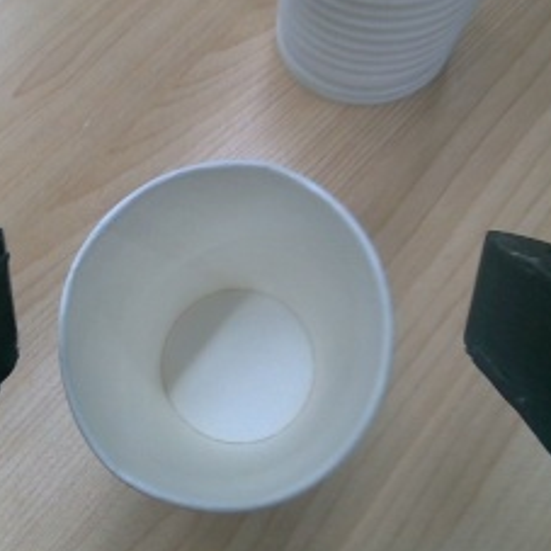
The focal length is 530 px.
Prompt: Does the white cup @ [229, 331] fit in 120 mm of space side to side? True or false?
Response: True

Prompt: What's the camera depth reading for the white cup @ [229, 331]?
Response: ~189 mm

